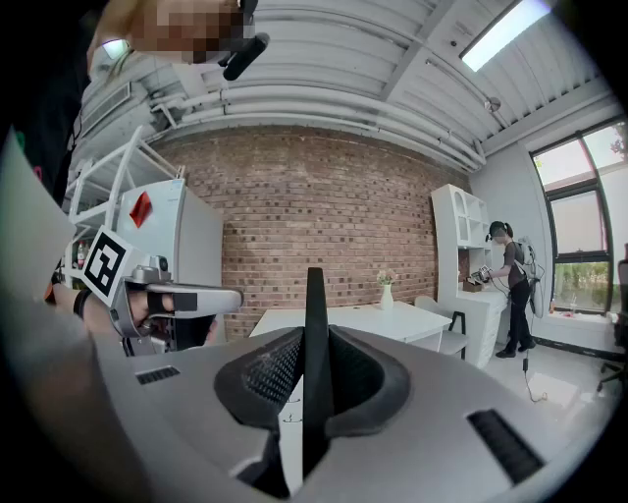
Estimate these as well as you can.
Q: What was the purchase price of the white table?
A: The photo cannot show its price.
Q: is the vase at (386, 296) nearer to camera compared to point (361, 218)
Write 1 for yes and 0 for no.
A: 1
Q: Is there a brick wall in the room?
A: Yes, there is.
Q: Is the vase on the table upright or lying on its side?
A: The vase is standing upright.
